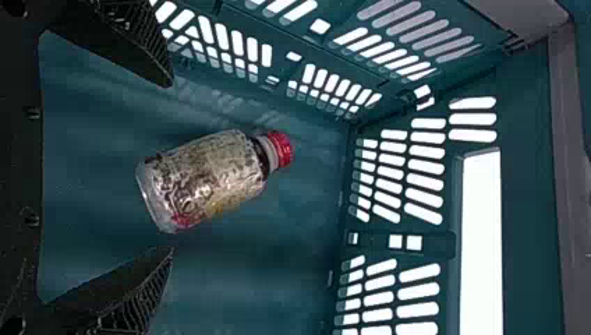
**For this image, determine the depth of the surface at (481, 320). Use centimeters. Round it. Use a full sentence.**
The distance between the lens and the surface at (481, 320) is 20 centimeters.

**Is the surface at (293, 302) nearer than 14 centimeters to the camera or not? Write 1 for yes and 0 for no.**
0

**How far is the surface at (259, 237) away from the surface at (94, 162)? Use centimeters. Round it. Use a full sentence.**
Between the surface at (259, 237) and the surface at (94, 162), the distance is 17 centimeters.

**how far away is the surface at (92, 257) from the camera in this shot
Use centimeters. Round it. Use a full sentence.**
From where the picture was taken, the surface at (92, 257) is about 25 centimeters away.

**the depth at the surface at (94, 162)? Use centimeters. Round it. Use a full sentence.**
Relative to the camera, the surface at (94, 162) sits at a depth of 26 centimeters.

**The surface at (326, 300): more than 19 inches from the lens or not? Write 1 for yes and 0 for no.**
0

